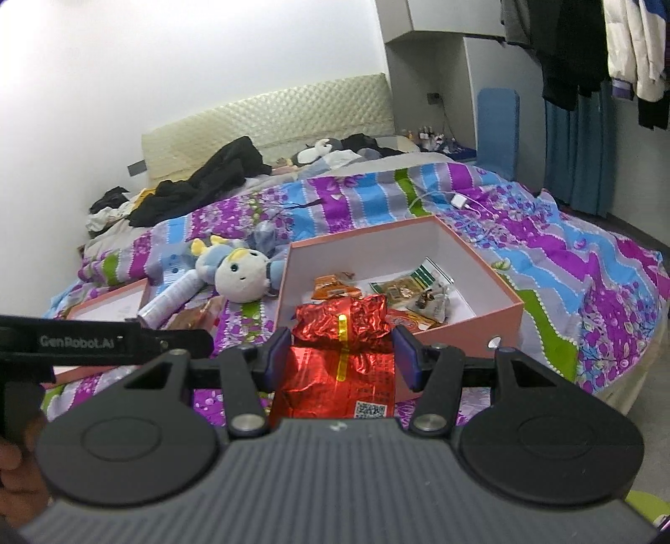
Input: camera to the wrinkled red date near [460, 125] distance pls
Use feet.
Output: Not in frame.
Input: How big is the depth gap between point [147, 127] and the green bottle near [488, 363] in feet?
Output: No green bottle in this image.
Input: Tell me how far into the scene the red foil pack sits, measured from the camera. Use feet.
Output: 0.5
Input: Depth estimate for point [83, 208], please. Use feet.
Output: 5.3
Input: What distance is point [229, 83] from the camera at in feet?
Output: 6.1
